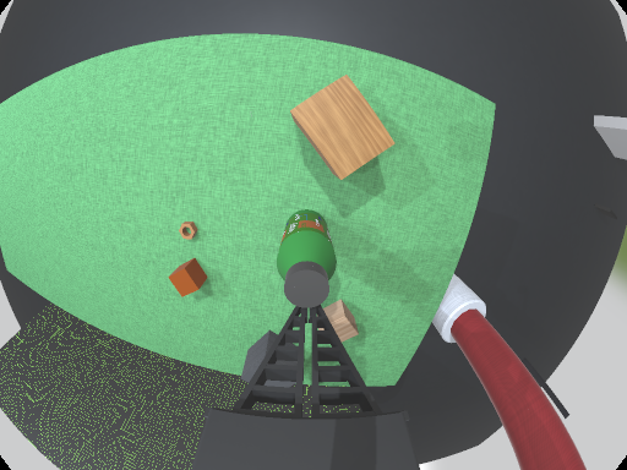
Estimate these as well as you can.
### In the wrist camera's image, what's the vertical gap between the nut at (x=184, y=230) and the gripper's pointing direction?
(1) up by 3 centimetres
(2) down by 3 centimetres
(1)

### Check the distance from my fingertips to the block at (x=187, y=277).
(1) 8 centimetres
(2) 16 centimetres
(3) 4 centimetres
(2)

### Tell me how the hand must move, in its own frame, to be at the block at (x=342, y=127).
(1) right by 3 centimetres / up by 13 centimetres / forward by 4 centimetres
(2) left by 3 centimetres / down by 13 centimetres / forward by 4 centimetres
(3) left by 3 centimetres / up by 13 centimetres / forward by 4 centimetres
(4) right by 3 centimetres / down by 13 centimetres / forward by 4 centimetres
(1)

### Should the arm shift up or down, in the image from its camera, to be aimed at the bottle at (x=306, y=258)?
(1) up
(2) down
(1)

